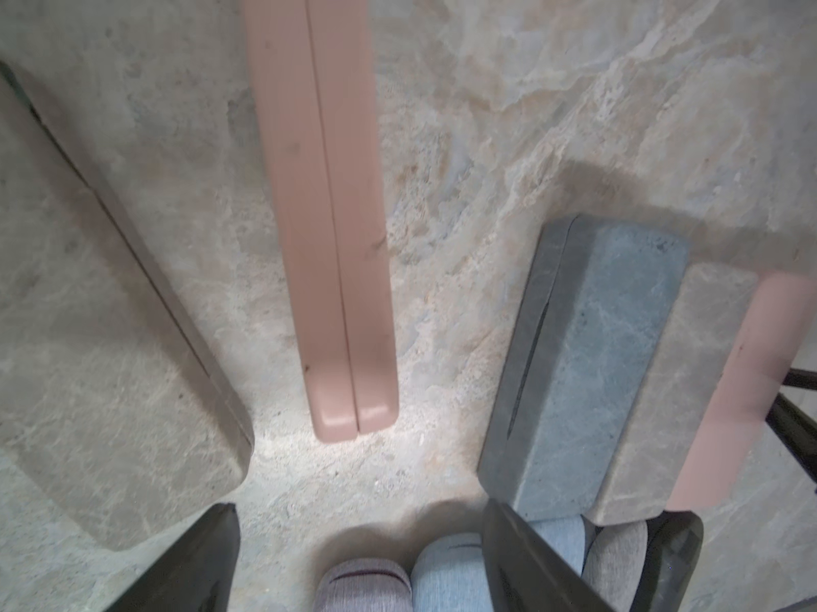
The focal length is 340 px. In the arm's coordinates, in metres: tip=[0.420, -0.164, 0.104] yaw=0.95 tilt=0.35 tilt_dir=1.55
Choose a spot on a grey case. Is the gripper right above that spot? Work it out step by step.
Grey case: pixel (608, 269)
Going straight down, the gripper lands at: (313, 378)
Offset right in the picture ≈ 0.140 m
Offset up in the picture ≈ 0.051 m
Picture right, in the arm's axes = (cos(yaw), sin(yaw)) = (cos(0.95), sin(0.95)) = (0.582, 0.813)
Picture up, in the arm's axes = (-sin(yaw), cos(yaw)) = (-0.813, 0.582)
Move = offset right × picture right + offset up × picture up = 0.140 × (0.582, 0.813) + 0.051 × (-0.813, 0.582) = (0.040, 0.144) m
Target = tip + move = (0.420, -0.164) + (0.040, 0.144) = (0.460, -0.020) m
Distance to move = √(0.040² + 0.144²) = 0.149 m
Lined up (within 0.02 m)? 0.149 ≥ 0.02, so no
